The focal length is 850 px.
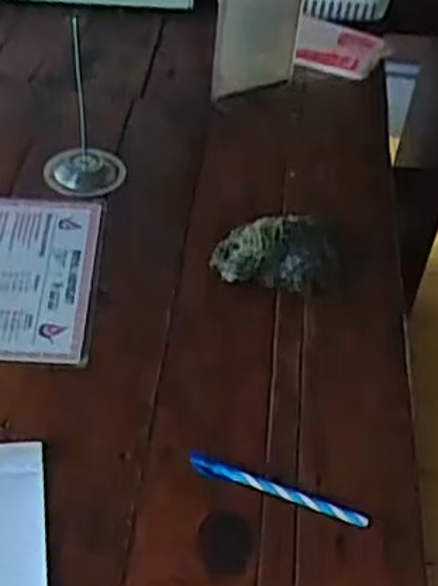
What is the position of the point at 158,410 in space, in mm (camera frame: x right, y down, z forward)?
(-46, 90, 641)

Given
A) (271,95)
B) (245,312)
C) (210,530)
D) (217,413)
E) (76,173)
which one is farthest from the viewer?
(271,95)

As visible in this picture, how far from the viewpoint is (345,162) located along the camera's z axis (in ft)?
3.108

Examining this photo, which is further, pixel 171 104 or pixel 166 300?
pixel 171 104

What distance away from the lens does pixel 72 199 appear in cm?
83.2

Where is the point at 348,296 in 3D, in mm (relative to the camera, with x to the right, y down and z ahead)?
(113, 4, 758)

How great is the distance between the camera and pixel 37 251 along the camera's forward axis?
76.1cm

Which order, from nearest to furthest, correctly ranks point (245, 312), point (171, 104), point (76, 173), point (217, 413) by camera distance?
1. point (217, 413)
2. point (245, 312)
3. point (76, 173)
4. point (171, 104)

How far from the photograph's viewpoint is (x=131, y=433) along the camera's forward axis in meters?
0.624

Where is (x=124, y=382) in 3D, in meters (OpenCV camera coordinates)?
(-0.075, 0.071, 0.671)

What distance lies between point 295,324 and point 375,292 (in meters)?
0.095

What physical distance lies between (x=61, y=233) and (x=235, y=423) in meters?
0.268

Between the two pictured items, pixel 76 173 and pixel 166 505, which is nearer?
pixel 166 505

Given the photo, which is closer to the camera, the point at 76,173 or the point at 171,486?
the point at 171,486

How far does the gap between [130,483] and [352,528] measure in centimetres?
15.8

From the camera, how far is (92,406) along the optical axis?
639 millimetres

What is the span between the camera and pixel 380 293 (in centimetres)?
77.7

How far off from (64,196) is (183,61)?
314 millimetres

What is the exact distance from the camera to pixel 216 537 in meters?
0.561

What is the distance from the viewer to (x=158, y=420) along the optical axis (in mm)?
633

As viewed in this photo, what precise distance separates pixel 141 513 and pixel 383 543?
0.167m

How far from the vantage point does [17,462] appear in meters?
0.580

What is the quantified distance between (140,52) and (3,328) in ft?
1.514
